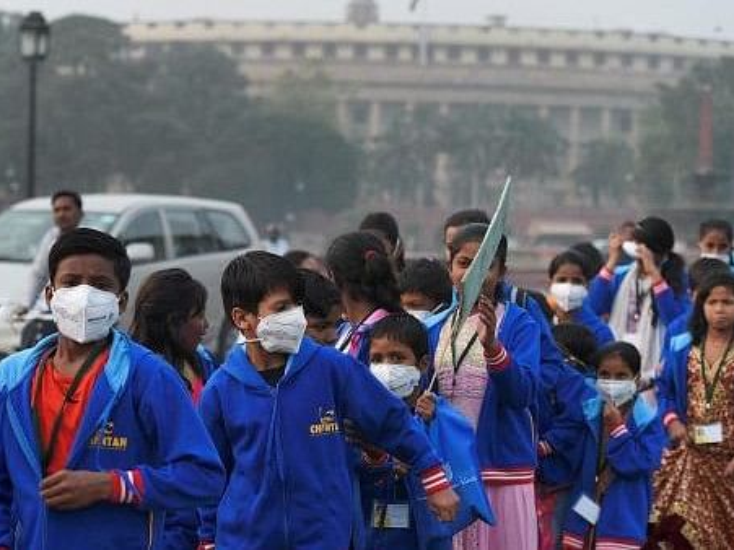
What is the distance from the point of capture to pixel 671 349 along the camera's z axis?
11.5m

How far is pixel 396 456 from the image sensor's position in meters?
7.20

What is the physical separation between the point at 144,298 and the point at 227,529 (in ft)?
4.31

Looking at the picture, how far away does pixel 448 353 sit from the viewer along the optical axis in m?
8.22

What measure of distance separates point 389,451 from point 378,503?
656 millimetres

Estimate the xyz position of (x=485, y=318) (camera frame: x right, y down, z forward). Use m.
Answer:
(0.30, 0.11, 7.82)

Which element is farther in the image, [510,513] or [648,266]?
[648,266]

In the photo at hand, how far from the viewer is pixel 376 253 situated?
845 cm

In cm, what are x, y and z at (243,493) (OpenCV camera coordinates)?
(-28, 50, 698)

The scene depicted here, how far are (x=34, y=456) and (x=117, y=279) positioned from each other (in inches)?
16.7

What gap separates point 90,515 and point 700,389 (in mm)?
5678

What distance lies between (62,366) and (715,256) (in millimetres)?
8858

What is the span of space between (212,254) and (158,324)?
608 inches

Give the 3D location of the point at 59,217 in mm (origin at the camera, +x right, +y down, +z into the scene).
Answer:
(-1620, -304, 16103)

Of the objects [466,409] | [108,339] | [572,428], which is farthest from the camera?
[572,428]

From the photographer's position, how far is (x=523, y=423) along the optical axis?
8544mm

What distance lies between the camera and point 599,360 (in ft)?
34.7

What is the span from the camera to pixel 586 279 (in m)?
12.8

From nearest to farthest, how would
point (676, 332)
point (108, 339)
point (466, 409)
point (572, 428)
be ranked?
point (108, 339) → point (466, 409) → point (572, 428) → point (676, 332)

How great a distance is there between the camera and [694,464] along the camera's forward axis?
1134 cm

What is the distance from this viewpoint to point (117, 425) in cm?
595

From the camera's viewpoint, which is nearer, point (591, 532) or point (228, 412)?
point (228, 412)

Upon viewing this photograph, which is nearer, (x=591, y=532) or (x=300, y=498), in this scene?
(x=300, y=498)
